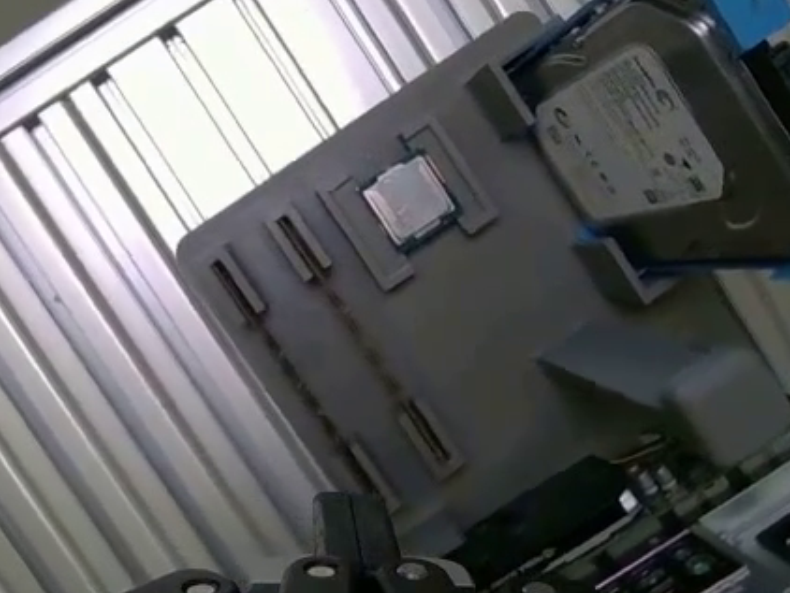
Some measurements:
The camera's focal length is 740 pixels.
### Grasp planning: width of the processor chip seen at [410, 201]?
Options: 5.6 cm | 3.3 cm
3.3 cm

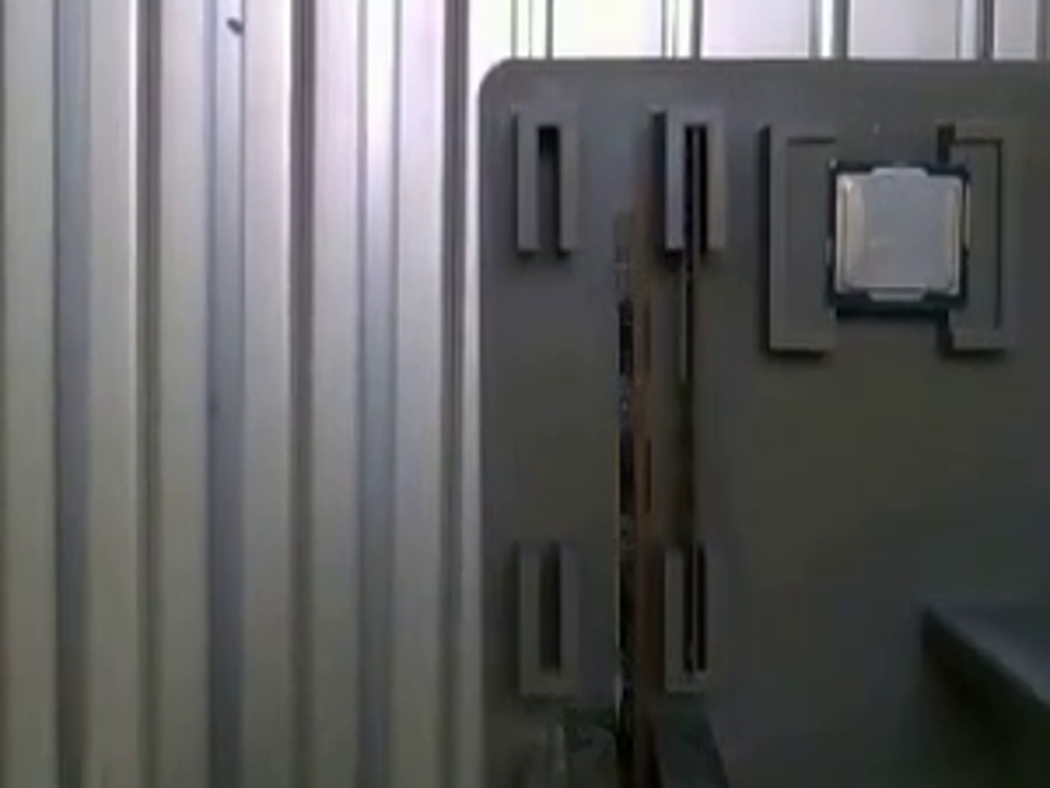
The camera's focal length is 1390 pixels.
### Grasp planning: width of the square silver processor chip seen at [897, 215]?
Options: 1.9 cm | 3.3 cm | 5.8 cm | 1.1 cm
3.3 cm

